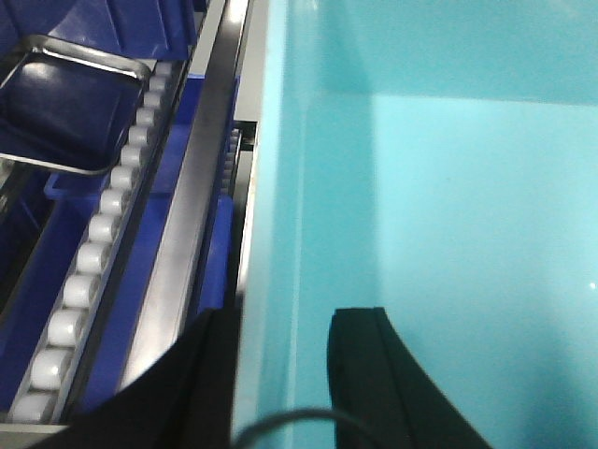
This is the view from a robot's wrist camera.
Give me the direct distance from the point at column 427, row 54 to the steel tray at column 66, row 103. Around 46.9 centimetres.
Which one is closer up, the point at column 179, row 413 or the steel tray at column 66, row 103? Looks like the point at column 179, row 413.
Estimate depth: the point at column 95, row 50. About 61.8 centimetres from the camera.
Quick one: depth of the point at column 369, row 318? Maybe 10.5 centimetres.
